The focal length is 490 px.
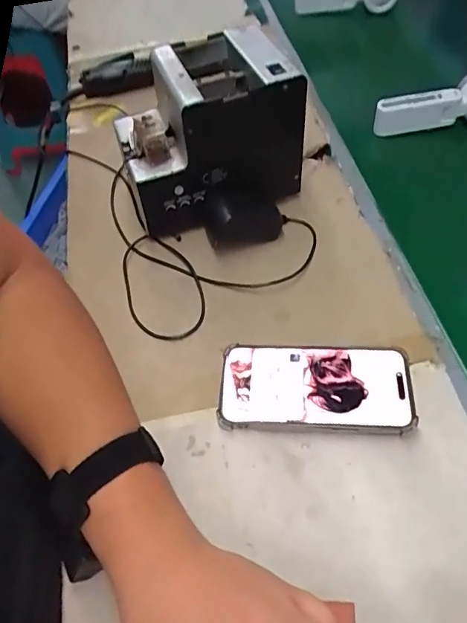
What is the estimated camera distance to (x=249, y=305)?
0.502 m

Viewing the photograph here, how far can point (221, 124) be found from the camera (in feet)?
1.587

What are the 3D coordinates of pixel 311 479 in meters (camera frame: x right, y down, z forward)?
(0.061, 0.133, 0.391)

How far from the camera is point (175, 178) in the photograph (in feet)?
1.636

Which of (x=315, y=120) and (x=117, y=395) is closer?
(x=117, y=395)

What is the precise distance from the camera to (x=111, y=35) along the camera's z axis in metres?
0.902

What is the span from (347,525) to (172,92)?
0.422 m

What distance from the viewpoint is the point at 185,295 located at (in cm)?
51.2

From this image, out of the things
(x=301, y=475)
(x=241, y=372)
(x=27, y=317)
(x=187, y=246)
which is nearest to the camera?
(x=27, y=317)

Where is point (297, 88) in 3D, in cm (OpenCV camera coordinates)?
(6.1, -21.2, 46.9)

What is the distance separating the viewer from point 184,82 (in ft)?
1.582

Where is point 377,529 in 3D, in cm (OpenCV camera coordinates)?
(10.7, 16.3, 36.9)

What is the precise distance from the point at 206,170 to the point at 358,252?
0.602ft

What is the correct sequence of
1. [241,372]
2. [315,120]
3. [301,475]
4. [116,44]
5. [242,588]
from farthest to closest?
[116,44] → [315,120] → [241,372] → [301,475] → [242,588]

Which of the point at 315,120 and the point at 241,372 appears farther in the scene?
the point at 315,120

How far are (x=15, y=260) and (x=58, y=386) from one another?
0.323ft

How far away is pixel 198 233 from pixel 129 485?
319 mm

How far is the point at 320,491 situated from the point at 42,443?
0.690ft

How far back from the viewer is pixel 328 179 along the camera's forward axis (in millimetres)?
592

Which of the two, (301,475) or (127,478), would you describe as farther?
(301,475)

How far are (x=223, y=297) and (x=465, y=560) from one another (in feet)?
1.003

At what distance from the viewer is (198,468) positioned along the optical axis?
40.5cm

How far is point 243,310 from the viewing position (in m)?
0.500
